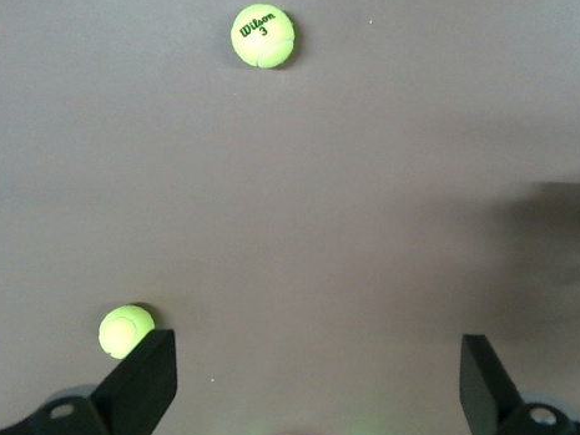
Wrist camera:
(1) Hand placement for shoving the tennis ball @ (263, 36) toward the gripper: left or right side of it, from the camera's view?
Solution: Left
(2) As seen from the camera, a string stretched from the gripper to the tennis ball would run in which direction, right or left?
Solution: Left
